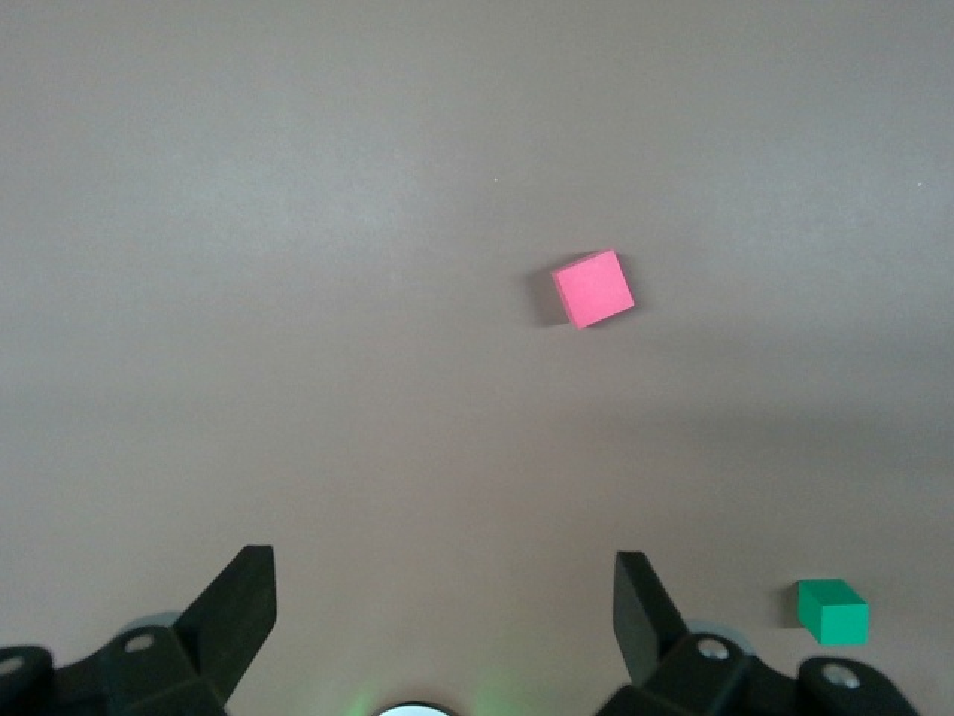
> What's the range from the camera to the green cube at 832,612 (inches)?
24.2
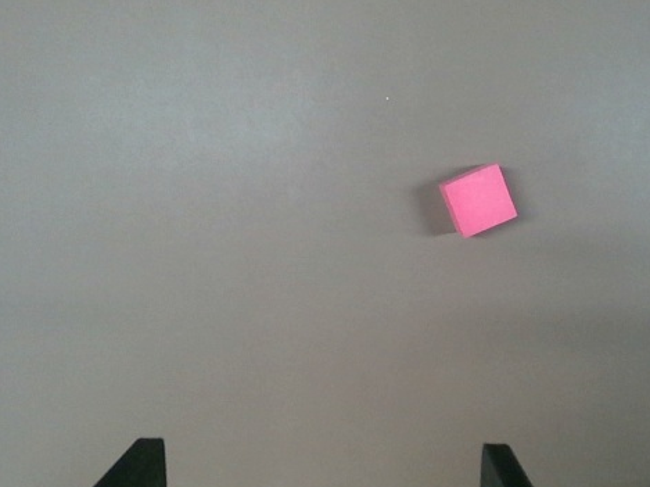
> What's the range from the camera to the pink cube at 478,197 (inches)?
21.9
